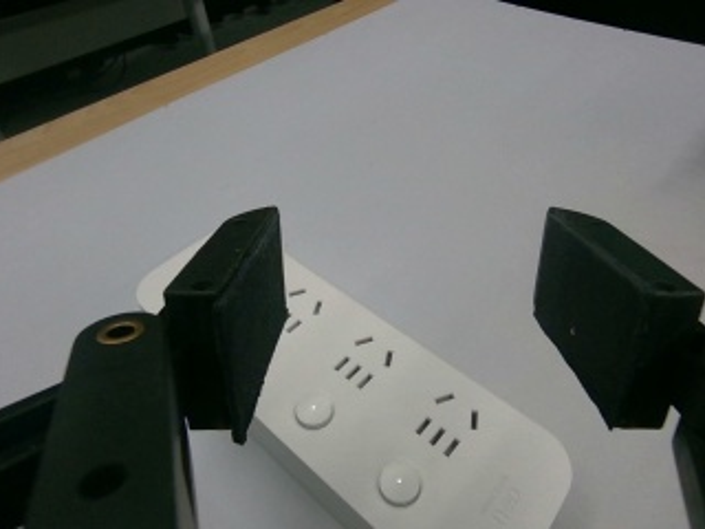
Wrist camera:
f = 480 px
strip (x, y) = (x=375, y=406)
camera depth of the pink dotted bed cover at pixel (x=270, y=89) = pink dotted bed cover not found
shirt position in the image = not visible
